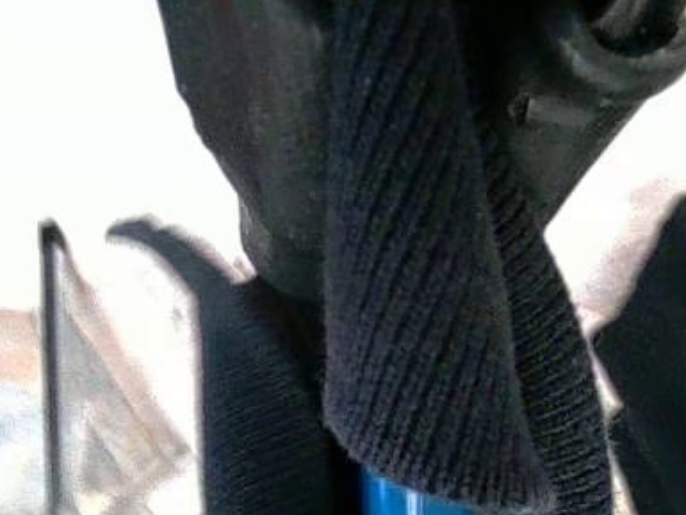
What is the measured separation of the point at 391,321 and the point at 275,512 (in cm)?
4.6

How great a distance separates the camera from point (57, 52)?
79.7 cm

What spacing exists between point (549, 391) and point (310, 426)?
35mm

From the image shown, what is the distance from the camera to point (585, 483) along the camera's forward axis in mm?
75

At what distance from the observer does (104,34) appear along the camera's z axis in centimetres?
78.7

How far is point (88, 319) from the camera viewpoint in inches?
38.87

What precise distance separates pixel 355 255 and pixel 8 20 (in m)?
0.845

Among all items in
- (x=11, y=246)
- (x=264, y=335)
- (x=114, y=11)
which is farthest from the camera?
(x=11, y=246)

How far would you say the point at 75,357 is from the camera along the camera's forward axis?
1023 millimetres

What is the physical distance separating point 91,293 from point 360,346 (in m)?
0.964

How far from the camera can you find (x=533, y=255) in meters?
0.065

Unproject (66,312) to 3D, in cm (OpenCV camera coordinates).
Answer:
(-37.8, 7.7, 98.5)

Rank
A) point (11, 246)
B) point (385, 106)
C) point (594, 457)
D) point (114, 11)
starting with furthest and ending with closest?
point (11, 246), point (114, 11), point (594, 457), point (385, 106)

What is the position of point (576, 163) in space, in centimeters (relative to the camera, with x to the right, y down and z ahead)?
(2.2, -0.9, 6.7)

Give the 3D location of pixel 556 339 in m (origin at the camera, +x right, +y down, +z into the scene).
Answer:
(0.021, 0.008, 0.068)

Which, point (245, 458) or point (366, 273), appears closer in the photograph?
point (366, 273)

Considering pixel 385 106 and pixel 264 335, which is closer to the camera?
pixel 385 106

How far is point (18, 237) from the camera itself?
3.041 feet

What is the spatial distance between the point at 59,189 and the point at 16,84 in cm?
12.9

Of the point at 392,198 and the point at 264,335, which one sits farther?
the point at 264,335

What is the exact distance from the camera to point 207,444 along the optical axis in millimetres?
95

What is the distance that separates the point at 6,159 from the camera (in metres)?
0.870
